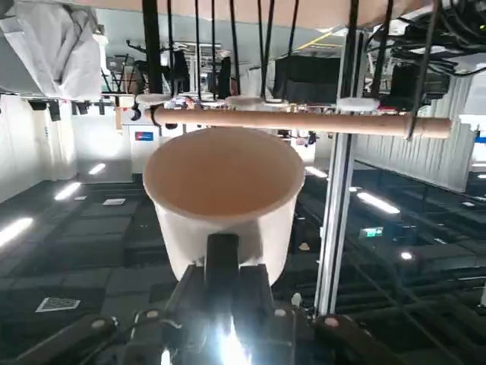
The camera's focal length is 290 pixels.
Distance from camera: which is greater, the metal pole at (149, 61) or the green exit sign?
green exit sign
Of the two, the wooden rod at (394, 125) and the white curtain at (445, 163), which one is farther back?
white curtain
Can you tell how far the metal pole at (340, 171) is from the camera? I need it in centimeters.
67.0
